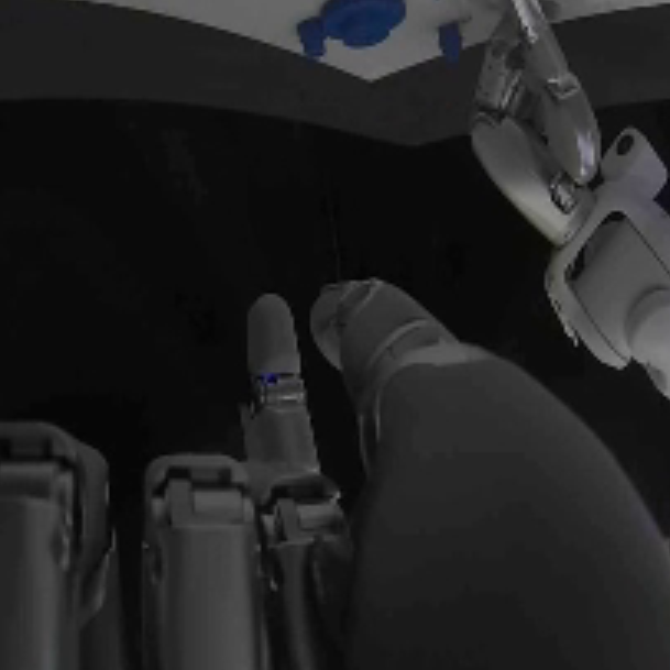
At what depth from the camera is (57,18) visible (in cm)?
21.9

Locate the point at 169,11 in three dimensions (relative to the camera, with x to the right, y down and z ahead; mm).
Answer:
(-107, -170, 254)

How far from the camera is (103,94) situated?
0.336m

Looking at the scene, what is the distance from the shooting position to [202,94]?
1.337 ft

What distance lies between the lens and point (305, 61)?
1.275 feet

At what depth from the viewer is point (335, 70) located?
0.431m

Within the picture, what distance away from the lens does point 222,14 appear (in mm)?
276

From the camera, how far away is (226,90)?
0.417 m

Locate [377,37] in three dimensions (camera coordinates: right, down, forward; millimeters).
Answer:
(29, -181, 311)

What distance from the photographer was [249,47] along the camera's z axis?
339mm

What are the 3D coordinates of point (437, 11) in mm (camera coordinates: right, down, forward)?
(78, -214, 325)

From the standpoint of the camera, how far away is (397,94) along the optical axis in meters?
0.544
